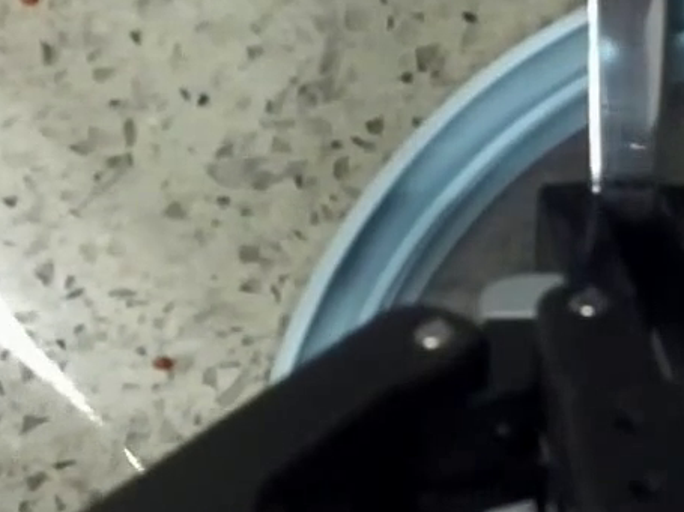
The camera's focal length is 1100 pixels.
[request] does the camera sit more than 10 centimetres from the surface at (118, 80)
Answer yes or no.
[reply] yes
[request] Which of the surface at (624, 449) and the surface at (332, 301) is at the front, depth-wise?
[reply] the surface at (624, 449)
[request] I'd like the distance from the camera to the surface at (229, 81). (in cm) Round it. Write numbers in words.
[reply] seventeen centimetres
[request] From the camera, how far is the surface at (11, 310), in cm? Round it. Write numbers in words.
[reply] eighteen centimetres
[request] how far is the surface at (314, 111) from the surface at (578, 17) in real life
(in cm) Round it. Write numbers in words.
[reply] four centimetres
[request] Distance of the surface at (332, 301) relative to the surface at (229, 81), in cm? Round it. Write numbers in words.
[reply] four centimetres
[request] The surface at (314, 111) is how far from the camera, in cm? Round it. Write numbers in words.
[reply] seventeen centimetres
